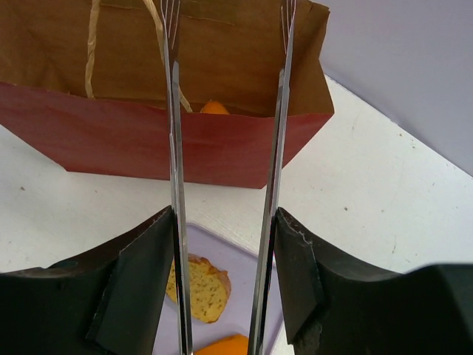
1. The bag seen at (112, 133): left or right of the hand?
left
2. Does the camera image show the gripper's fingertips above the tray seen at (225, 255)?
yes
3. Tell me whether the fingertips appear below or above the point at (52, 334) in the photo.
above
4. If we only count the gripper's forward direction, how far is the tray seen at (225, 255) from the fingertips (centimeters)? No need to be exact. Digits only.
12
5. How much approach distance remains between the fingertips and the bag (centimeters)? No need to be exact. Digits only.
14
